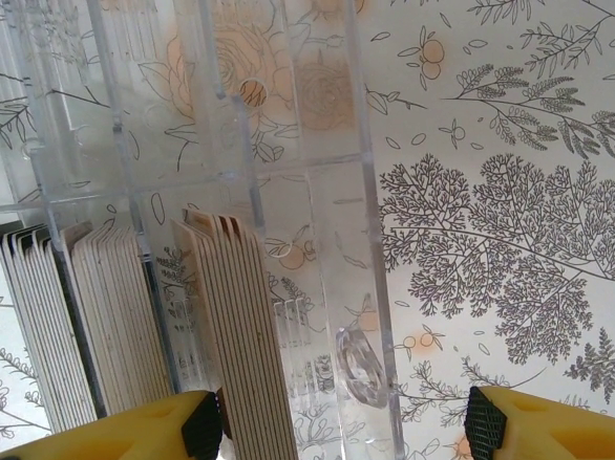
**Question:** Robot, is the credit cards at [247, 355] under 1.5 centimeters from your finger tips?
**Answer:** No.

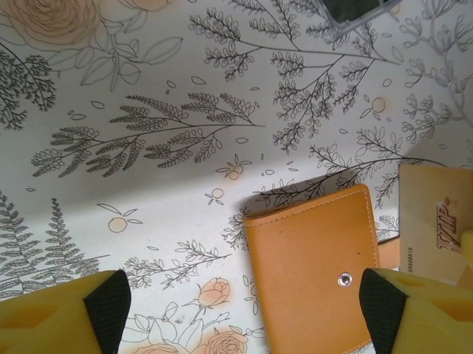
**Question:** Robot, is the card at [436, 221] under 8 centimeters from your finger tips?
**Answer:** No.

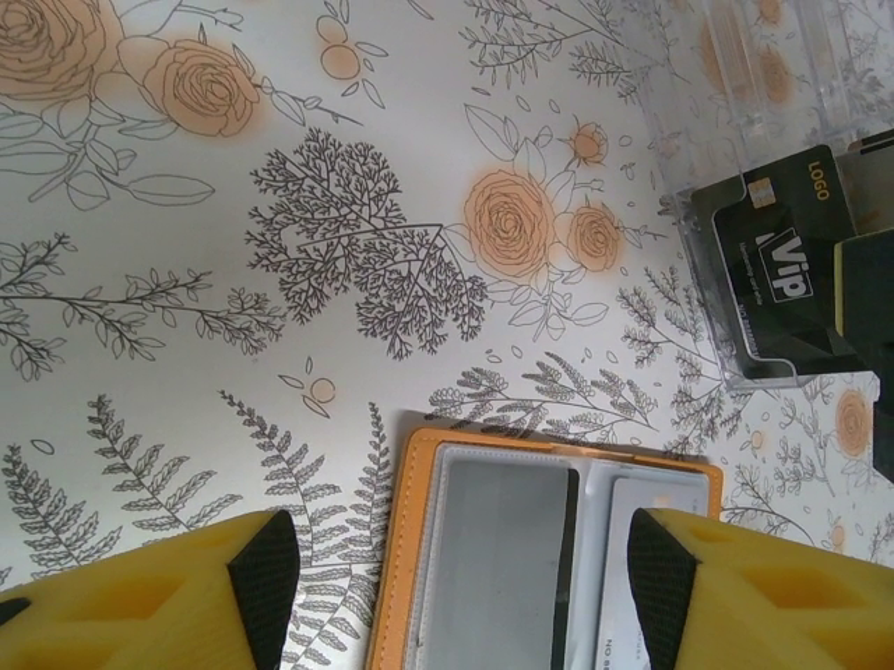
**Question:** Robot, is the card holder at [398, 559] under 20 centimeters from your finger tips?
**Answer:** Yes.

